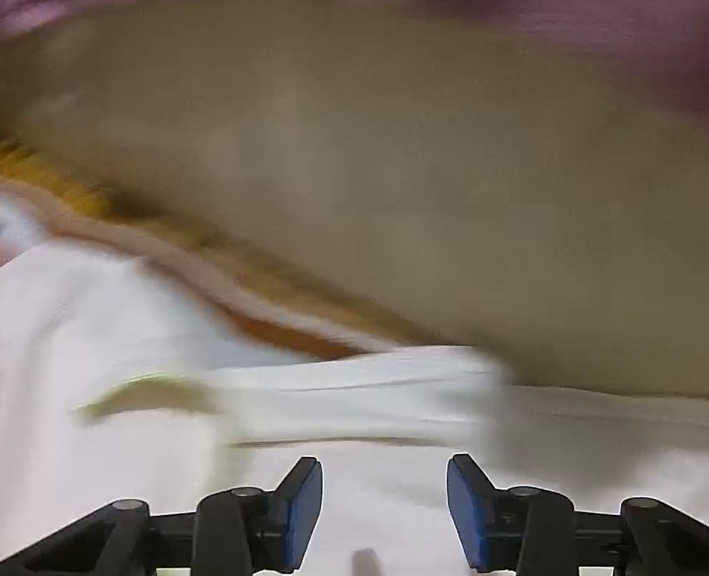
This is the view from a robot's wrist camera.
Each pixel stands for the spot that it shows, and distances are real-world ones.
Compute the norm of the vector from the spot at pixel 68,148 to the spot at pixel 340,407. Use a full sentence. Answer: A string stretched from the spot at pixel 68,148 to the spot at pixel 340,407 would measure 40.3 centimetres.
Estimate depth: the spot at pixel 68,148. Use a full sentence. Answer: The spot at pixel 68,148 appears at a camera distance of 46.7 centimetres.
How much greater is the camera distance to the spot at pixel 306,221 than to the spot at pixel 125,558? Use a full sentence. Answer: Depth-wise, the spot at pixel 306,221 exceeds the spot at pixel 125,558 by 24.3 centimetres.
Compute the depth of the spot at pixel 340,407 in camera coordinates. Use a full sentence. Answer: The spot at pixel 340,407 is at a depth of 24.4 centimetres.
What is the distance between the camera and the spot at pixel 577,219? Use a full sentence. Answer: The spot at pixel 577,219 is at a depth of 20.4 centimetres.
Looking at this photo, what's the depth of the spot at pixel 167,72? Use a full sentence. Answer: From the lens, the spot at pixel 167,72 is about 30.8 centimetres away.
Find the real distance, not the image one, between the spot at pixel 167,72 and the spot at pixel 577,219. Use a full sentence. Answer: The Euclidean distance from the spot at pixel 167,72 to the spot at pixel 577,219 measures 25.5 centimetres.
